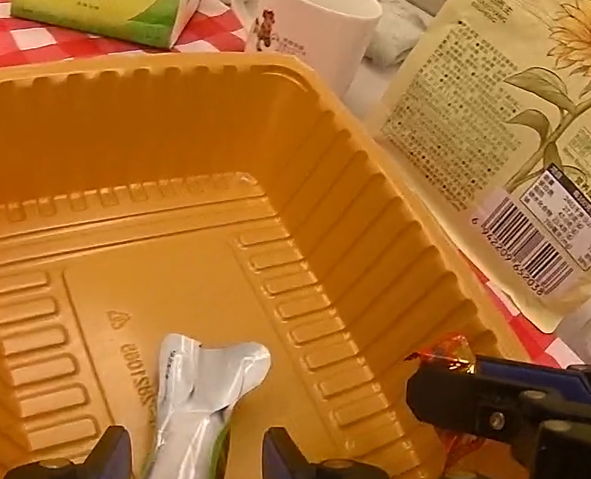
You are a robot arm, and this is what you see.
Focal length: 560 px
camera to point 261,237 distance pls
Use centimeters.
29.8 centimetres.
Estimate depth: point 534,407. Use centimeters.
14.2 centimetres.
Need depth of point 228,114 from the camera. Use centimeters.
29.9 centimetres.
